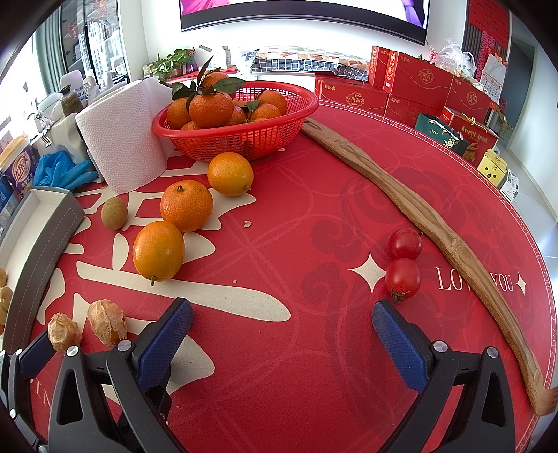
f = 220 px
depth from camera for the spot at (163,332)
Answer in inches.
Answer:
3.0
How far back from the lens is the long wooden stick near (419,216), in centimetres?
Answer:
14.6
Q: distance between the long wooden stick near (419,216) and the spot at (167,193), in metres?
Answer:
0.187
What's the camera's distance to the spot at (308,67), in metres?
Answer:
1.037
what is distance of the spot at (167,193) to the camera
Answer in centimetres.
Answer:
12.8
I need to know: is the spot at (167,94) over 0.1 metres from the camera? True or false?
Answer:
true
